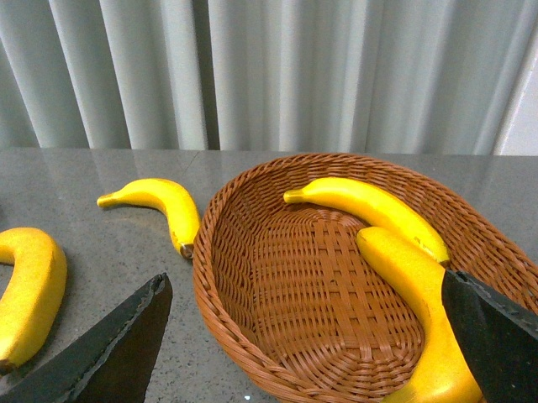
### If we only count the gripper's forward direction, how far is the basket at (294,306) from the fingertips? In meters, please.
~0.125 meters

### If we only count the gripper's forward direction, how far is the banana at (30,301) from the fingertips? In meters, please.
~0.109 meters

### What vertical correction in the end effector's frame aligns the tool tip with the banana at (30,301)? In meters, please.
down by 0.124 meters

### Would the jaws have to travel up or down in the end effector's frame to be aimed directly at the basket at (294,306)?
down

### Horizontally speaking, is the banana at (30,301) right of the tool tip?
no

